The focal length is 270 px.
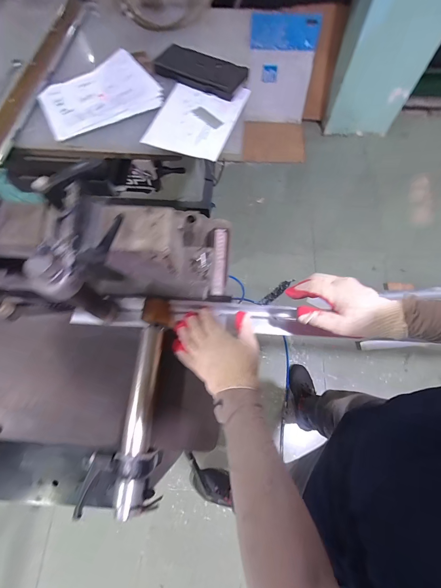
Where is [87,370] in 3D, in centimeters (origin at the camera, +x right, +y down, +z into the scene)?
(-25.0, 14.4, 51.0)

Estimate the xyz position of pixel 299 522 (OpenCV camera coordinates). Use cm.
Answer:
(8.3, 23.8, 28.2)

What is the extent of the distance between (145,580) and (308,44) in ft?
9.882

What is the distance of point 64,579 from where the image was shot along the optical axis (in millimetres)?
1127

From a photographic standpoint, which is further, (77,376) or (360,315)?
(77,376)

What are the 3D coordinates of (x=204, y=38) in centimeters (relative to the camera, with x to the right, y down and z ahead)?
(-6.1, -100.0, 105.9)

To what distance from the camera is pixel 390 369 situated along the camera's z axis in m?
1.394

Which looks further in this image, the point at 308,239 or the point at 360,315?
the point at 308,239

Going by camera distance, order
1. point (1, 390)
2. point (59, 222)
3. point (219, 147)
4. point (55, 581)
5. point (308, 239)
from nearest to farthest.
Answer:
point (59, 222)
point (1, 390)
point (219, 147)
point (55, 581)
point (308, 239)

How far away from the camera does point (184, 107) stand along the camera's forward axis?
2.512ft

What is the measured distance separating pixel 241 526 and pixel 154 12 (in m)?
1.471

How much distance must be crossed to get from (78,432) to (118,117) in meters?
0.794

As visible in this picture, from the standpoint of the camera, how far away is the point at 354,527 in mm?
319

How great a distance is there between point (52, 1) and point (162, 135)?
0.859 metres

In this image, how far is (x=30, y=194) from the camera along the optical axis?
0.969 m

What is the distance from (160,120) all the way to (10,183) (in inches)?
22.92

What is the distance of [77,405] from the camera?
481mm

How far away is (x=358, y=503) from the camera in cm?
33.6

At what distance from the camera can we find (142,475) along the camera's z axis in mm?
391

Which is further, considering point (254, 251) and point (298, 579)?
point (254, 251)

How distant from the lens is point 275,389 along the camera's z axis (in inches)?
53.67

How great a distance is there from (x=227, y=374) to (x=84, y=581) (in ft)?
4.770

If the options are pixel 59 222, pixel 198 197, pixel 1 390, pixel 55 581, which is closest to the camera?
pixel 59 222
